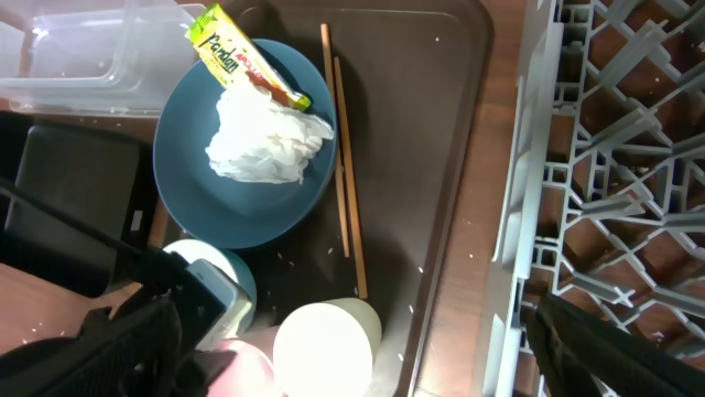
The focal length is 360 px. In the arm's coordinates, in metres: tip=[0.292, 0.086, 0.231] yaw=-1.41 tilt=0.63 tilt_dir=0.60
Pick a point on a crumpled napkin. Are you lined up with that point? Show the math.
Crumpled napkin: pixel (264, 139)
Going straight down, the gripper lands at: (429, 269)
Error right in the image ~ -0.154 m
Error up in the image ~ 0.123 m
Image right, in the arm's axes = (cos(yaw), sin(yaw)) = (cos(-1.41), sin(-1.41)) = (0.160, -0.987)
Image up, in the arm's axes = (-sin(yaw), cos(yaw)) = (0.987, 0.160)
Move = error right * image right + error up * image up = -0.154 * (0.160, -0.987) + 0.123 * (0.987, 0.160) = (0.097, 0.172) m
Target = tip + move = (0.292, 0.086) + (0.097, 0.172) = (0.389, 0.258) m
Length of the move = sqrt(0.097**2 + 0.172**2) = 0.197 m
Lined up (within 0.02 m)? 0.197 >= 0.02, so no
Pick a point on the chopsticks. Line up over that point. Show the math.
Chopsticks: pixel (349, 175)
Going straight down, the gripper lands at: (429, 269)
Error right in the image ~ -0.073 m
Error up in the image ~ 0.087 m
Image right, in the arm's axes = (cos(yaw), sin(yaw)) = (cos(-1.41), sin(-1.41)) = (0.160, -0.987)
Image up, in the arm's axes = (-sin(yaw), cos(yaw)) = (0.987, 0.160)
Move = error right * image right + error up * image up = -0.073 * (0.160, -0.987) + 0.087 * (0.987, 0.160) = (0.074, 0.086) m
Target = tip + move = (0.292, 0.086) + (0.074, 0.086) = (0.366, 0.172) m
Length of the move = sqrt(0.074**2 + 0.086**2) = 0.113 m
Lined up to begin with (within 0.02 m)? 0.113 >= 0.02, so no
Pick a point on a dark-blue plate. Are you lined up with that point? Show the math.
Dark-blue plate: pixel (209, 189)
Going straight down, the gripper lands at: (429, 269)
Error right in the image ~ -0.230 m
Error up in the image ~ 0.080 m
Image right, in the arm's axes = (cos(yaw), sin(yaw)) = (cos(-1.41), sin(-1.41)) = (0.160, -0.987)
Image up, in the arm's axes = (-sin(yaw), cos(yaw)) = (0.987, 0.160)
Move = error right * image right + error up * image up = -0.230 * (0.160, -0.987) + 0.080 * (0.987, 0.160) = (0.042, 0.240) m
Target = tip + move = (0.292, 0.086) + (0.042, 0.240) = (0.334, 0.326) m
Length of the move = sqrt(0.042**2 + 0.240**2) = 0.244 m
Lined up (within 0.02 m)? 0.244 >= 0.02, so no
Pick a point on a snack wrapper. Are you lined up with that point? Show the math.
Snack wrapper: pixel (238, 61)
Going straight down, the gripper lands at: (429, 269)
Error right in the image ~ -0.170 m
Error up in the image ~ 0.195 m
Image right, in the arm's axes = (cos(yaw), sin(yaw)) = (cos(-1.41), sin(-1.41)) = (0.160, -0.987)
Image up, in the arm's axes = (-sin(yaw), cos(yaw)) = (0.987, 0.160)
Move = error right * image right + error up * image up = -0.170 * (0.160, -0.987) + 0.195 * (0.987, 0.160) = (0.165, 0.199) m
Target = tip + move = (0.292, 0.086) + (0.165, 0.199) = (0.457, 0.285) m
Length of the move = sqrt(0.165**2 + 0.199**2) = 0.259 m
Lined up (within 0.02 m)? 0.259 >= 0.02, so no
